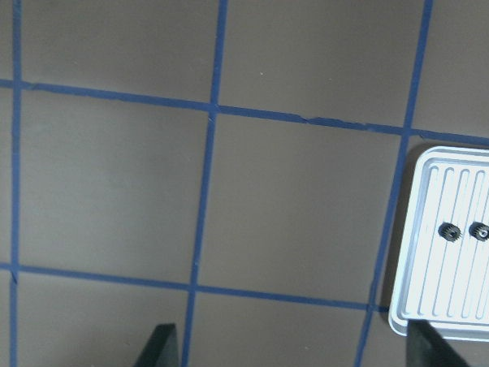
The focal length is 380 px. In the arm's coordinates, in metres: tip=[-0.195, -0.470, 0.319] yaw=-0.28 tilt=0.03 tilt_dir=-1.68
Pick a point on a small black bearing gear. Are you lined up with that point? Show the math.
Small black bearing gear: pixel (448, 230)
Spot straight below the gripper: (270, 205)
Gap right in the image: about 0.223 m
Gap up in the image: about -0.035 m
Image right, in the arm's axes = (cos(yaw), sin(yaw)) = (cos(-0.28), sin(-0.28)) = (0.961, -0.276)
Image up, in the arm's axes = (-sin(yaw), cos(yaw)) = (0.276, 0.961)
Move = gap right * image right + gap up * image up = 0.223 * (0.961, -0.276) + (-0.035) * (0.276, 0.961) = (0.205, -0.095) m
Goal = tip + move = (-0.195, -0.470) + (0.205, -0.095) = (0.010, -0.565) m
Length of the move = sqrt(0.205^2 + (-0.095)^2) = 0.226 m
Lined up (within 0.02 m)? 0.226 >= 0.02, so no
